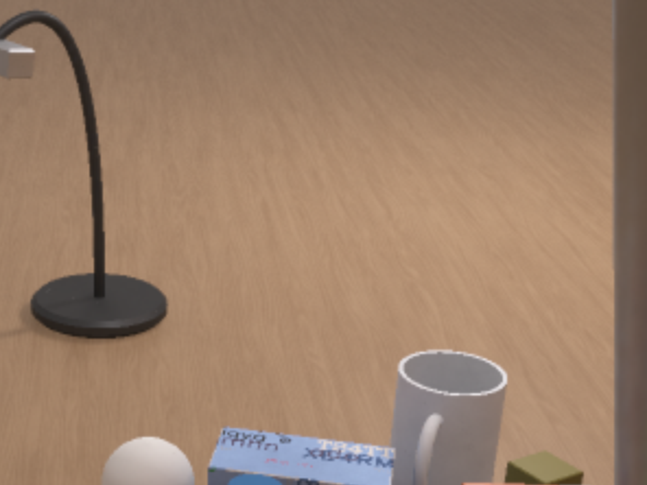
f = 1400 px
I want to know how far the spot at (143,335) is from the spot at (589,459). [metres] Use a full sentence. In the real scene, the spot at (143,335) and the spot at (589,459) are separated by 0.42 metres, point to point.
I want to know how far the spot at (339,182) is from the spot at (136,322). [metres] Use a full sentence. In the real scene, the spot at (339,182) and the spot at (136,322) are separated by 0.56 metres, point to point.
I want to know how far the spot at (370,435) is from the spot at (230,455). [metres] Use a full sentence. In the real scene, the spot at (370,435) and the spot at (230,455) are separated by 0.23 metres, point to point.
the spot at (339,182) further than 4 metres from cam Nope
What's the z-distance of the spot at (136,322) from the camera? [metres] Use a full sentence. From the viewpoint of this photo, the spot at (136,322) is 1.30 metres away.
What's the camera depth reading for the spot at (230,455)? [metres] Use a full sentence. In this image, the depth of the spot at (230,455) is roughly 0.95 metres.
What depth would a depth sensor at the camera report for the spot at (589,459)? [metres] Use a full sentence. The depth of the spot at (589,459) is 1.15 metres.
